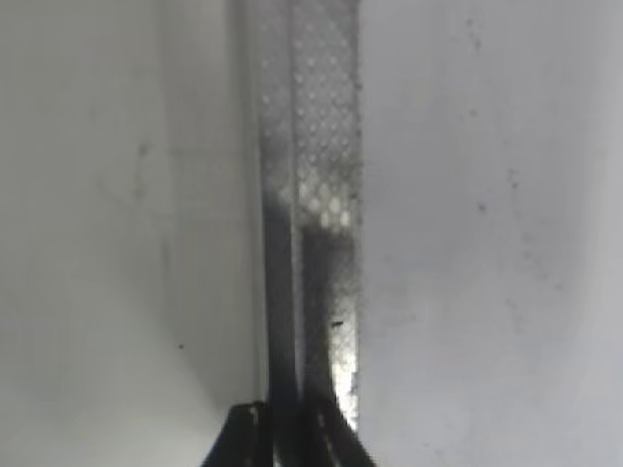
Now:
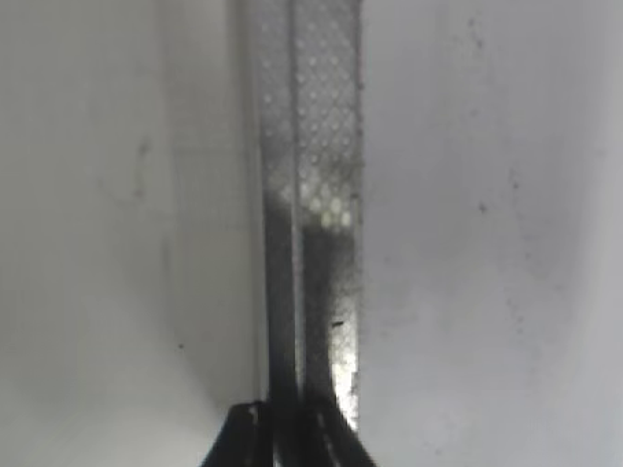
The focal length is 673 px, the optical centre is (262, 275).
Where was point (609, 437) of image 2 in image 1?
[611, 437]
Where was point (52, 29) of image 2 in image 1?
[50, 31]
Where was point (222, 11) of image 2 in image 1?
[220, 12]
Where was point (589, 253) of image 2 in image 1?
[589, 253]
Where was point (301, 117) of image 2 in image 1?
[299, 117]
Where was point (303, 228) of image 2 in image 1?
[302, 228]
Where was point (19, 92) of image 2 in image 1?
[18, 94]
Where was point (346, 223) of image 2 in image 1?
[345, 223]
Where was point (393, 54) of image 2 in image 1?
[390, 54]
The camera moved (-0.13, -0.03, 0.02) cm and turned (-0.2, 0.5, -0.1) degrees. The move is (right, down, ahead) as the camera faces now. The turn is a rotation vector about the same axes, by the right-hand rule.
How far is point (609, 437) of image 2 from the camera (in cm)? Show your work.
Match in image 1: (611, 437)
Lens distortion: small
Without the rotation = (611, 437) rotated by (0.2, -0.5, 0.1) degrees = (603, 434)
Disparity in x = 603 − 609 = -6 px, too small to triangulate
Depth by eye ≈ 13.4 cm
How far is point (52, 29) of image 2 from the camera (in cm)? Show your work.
Match in image 1: (50, 31)
Lens distortion: small
Without the rotation = (50, 31) rotated by (0.2, -0.5, 0.1) degrees = (44, 27)
Disparity in x = 44 − 52 = -8 px, too small to triangulate
Depth by eye ≈ 10.0 cm
